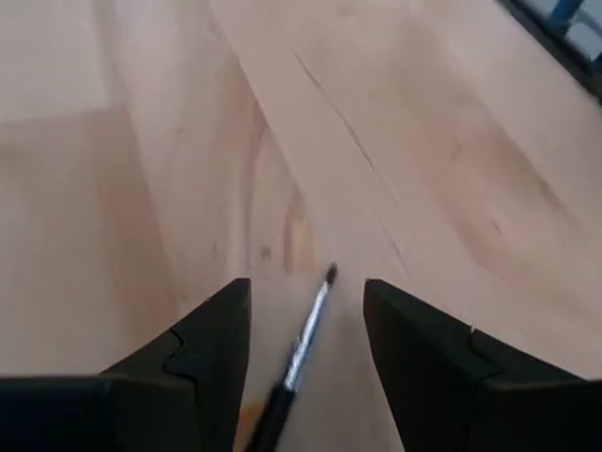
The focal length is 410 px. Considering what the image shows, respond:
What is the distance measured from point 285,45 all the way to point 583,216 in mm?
133

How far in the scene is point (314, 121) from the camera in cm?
15.3

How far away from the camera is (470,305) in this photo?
12.5 centimetres

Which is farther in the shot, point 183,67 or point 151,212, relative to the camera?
point 183,67

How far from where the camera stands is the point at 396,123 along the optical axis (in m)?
0.16

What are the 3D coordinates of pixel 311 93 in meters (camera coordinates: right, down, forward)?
(0.004, -0.052, 0.161)

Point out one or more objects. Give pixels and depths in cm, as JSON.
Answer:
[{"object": "dark paintbrush", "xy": [301, 352], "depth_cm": 10.8}]

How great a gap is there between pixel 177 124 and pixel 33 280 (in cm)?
6.8

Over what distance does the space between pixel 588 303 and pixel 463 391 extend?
0.10 metres

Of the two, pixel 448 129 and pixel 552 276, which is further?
pixel 448 129

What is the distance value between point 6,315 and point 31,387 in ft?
0.27

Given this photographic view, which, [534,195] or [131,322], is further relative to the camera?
[534,195]

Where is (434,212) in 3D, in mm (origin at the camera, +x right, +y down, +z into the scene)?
(45, -4, 141)

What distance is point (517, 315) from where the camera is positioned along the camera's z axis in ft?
0.41

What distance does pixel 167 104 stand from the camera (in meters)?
0.14

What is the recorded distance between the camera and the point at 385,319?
0.09m

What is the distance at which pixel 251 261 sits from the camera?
0.391ft

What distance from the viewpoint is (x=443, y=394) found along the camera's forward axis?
6.8 cm
